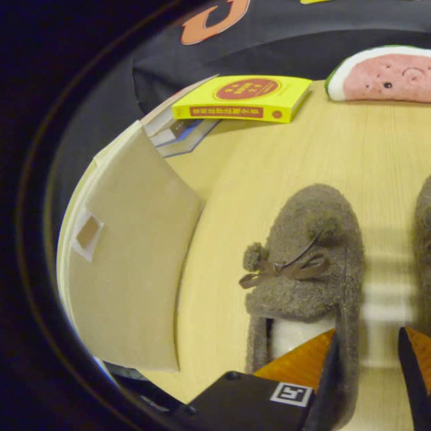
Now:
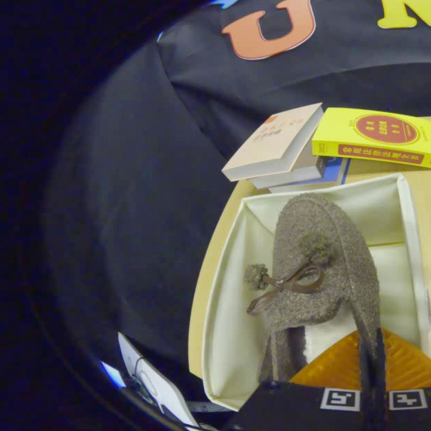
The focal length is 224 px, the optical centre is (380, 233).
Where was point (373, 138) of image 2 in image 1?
[222, 97]
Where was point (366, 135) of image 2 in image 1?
[217, 96]
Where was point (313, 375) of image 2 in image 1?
on the gripper
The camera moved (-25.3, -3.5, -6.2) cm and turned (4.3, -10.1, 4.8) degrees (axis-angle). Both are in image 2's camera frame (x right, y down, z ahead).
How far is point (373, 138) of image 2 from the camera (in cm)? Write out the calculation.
Same point in image 1: (222, 97)
Lens distortion: too large to triangulate
Estimated depth ≈ 38.4 cm
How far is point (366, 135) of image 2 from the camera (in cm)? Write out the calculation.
Same point in image 1: (217, 96)
Lens distortion: too large to triangulate
Estimated depth ≈ 38.4 cm
